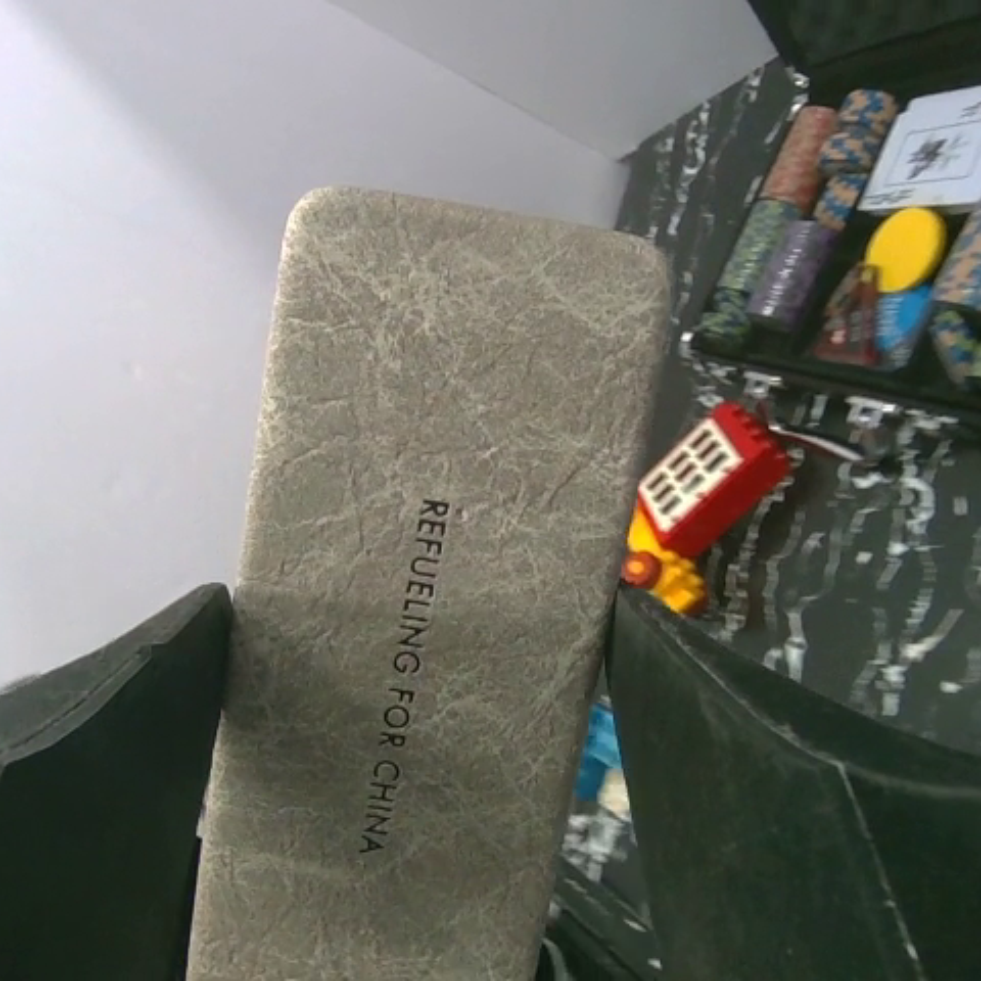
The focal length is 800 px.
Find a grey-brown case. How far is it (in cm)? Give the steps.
Position in the image: (458, 368)
Endpoints: (240, 579), (604, 631)
Apparent size = √((604 - 240)² + (631 - 579)²) = 368 px
Physical size ≈ 6.3 cm
Depth = focal length · physical size / apparent size = 800 · 6.3 / 368 = 13.7 cm
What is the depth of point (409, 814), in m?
0.14
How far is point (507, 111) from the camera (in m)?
0.89
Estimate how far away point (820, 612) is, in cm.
47.7
